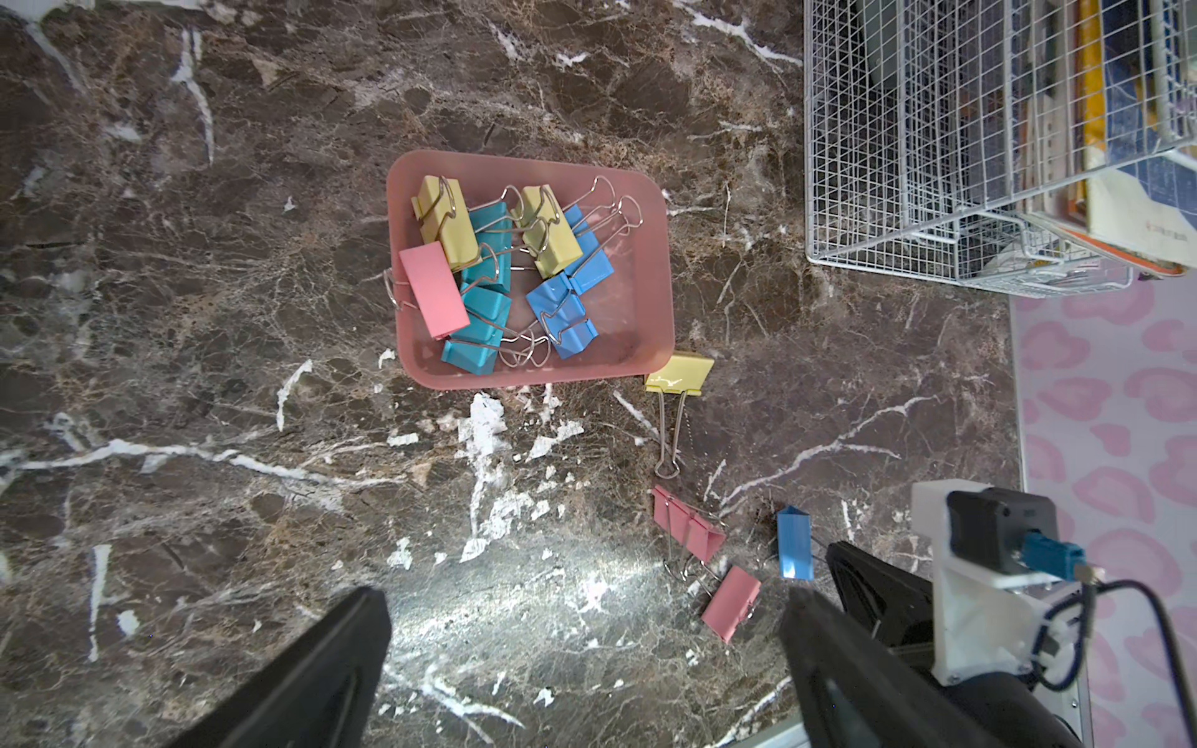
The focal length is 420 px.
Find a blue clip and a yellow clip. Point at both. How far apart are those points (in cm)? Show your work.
Blue clip: at (792, 518), depth ≈ 36.7 cm
Yellow clip: at (446, 227), depth ≈ 25.4 cm
Offset across the image ≈ 33.3 cm
Depth offset = 36.7 - 25.4 = 11.3 cm
Straight-line distance = √(offset across the image² + depth offset²) = √(33.3² + 11.3²) = 35.2 cm
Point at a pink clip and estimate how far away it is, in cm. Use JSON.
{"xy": [426, 266], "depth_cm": 24.9}
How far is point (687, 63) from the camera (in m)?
0.358
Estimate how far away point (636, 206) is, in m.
0.320
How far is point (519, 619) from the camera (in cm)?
29.6
